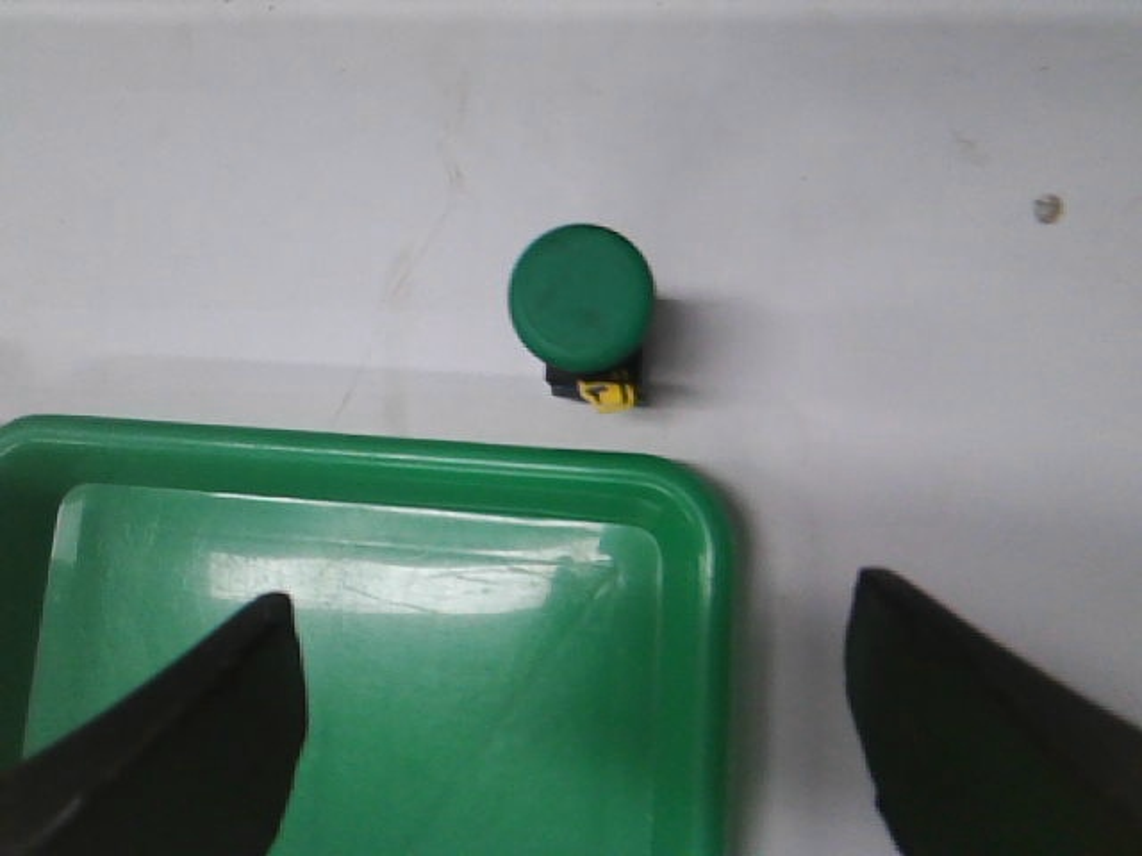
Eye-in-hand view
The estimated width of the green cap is 1.5 inches.
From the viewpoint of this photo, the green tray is 11.5 inches away.
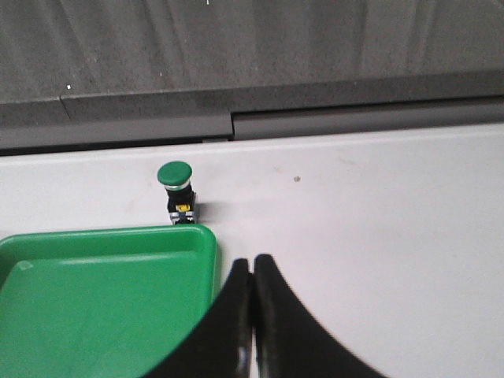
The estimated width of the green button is 1.5 inches.
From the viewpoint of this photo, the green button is 16.8 inches away.
